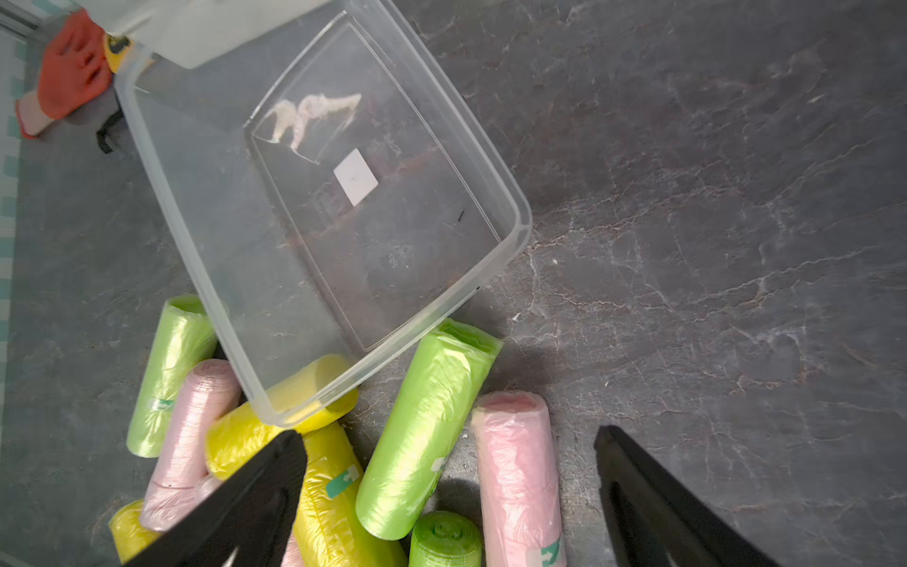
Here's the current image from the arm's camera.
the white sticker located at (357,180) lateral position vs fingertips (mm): left: 84
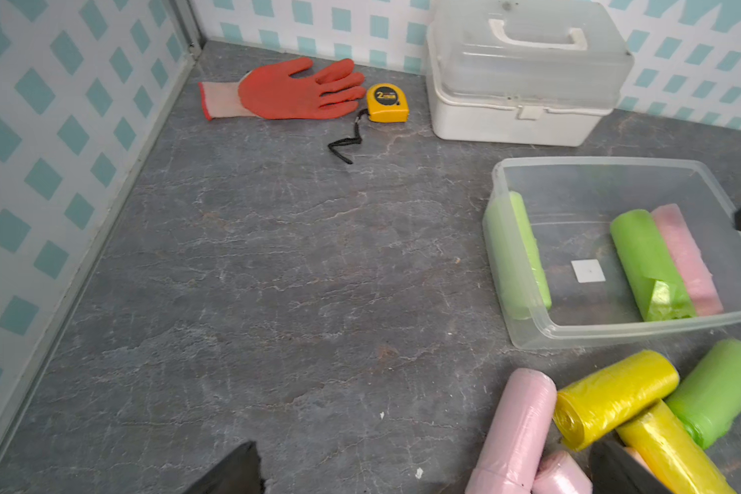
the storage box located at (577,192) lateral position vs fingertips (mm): right: 205
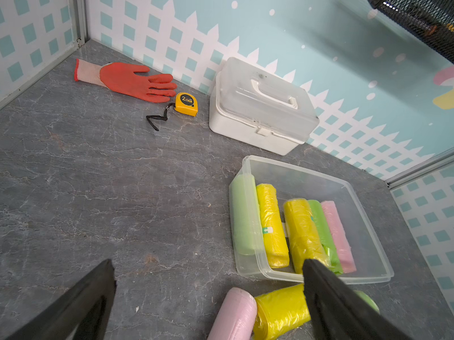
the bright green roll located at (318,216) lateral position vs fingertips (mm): right: 246
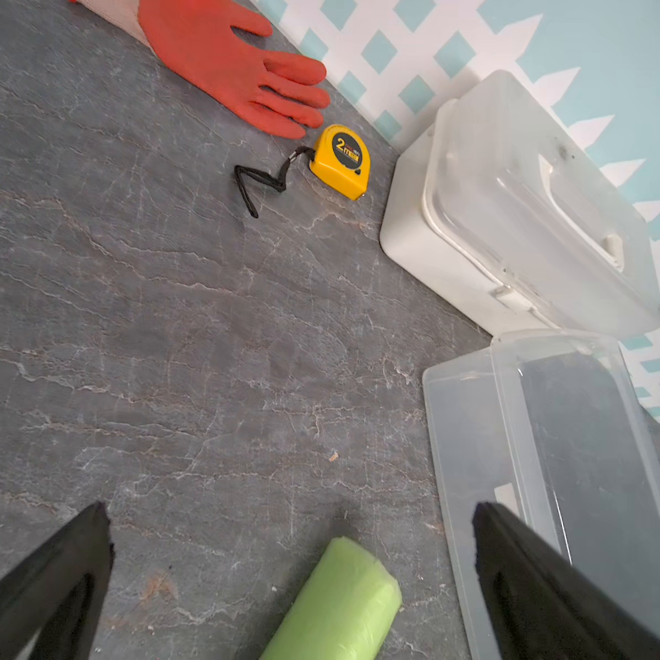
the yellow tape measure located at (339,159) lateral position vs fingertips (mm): right: 48
